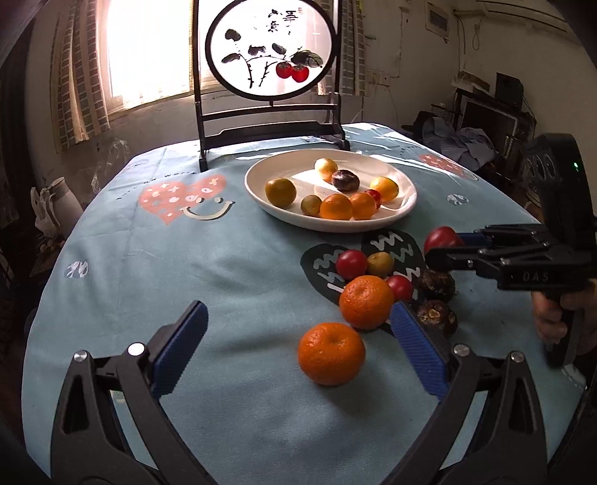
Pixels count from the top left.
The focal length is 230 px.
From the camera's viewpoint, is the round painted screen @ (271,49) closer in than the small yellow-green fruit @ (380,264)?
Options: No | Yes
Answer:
No
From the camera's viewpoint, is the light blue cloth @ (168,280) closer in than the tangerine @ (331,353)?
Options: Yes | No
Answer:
No
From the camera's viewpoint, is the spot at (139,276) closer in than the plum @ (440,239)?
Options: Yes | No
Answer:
No
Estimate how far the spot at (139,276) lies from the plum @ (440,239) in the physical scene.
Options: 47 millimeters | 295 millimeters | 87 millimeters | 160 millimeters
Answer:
295 millimeters
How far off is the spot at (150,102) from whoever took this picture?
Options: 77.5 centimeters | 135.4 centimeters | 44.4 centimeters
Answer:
77.5 centimeters
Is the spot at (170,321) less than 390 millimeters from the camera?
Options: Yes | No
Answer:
Yes
